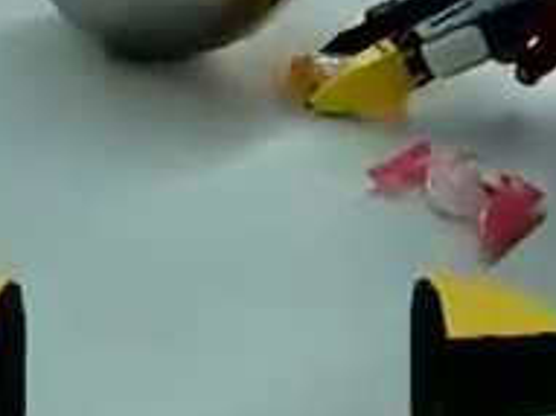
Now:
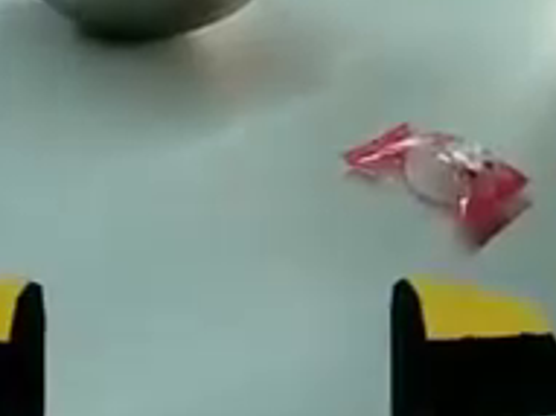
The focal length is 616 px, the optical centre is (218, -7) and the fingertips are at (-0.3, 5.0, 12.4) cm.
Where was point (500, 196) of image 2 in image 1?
[517, 210]
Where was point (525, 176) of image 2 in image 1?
[541, 190]
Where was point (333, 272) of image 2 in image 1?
[349, 289]
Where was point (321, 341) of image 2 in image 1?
[341, 353]
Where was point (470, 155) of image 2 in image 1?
[488, 171]
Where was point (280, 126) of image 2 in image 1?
[300, 144]
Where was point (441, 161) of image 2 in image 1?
[460, 176]
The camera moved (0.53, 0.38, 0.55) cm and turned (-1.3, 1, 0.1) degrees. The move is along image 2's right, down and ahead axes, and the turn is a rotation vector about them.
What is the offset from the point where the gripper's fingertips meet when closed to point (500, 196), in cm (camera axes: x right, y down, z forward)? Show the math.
Match in image 1: (517, 210)
Lens distortion: too large to triangulate
Depth by eye ≈ 22.5 cm
Right of the camera ≈ 11.6 cm
Down from the camera ≈ 8.4 cm
From the fingertips = (right, down, depth) − fingertips = (11.6, 8.4, 22.5) − (-0.3, 5.0, 12.4) = (11.9, 3.4, 10.1) cm
Is that point where the fingertips would close? no
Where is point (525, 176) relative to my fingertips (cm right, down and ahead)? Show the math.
Match in image 1: (541, 190)
Lens distortion: too large to triangulate
Depth by eye ≈ 23.9 cm
Right of the camera ≈ 13.6 cm
Down from the camera ≈ 8.1 cm
From the fingertips = (right, down, depth) − fingertips = (13.6, 8.1, 23.9) − (-0.3, 5.0, 12.4) = (13.9, 3.1, 11.5) cm
Is that point where the fingertips would close? no
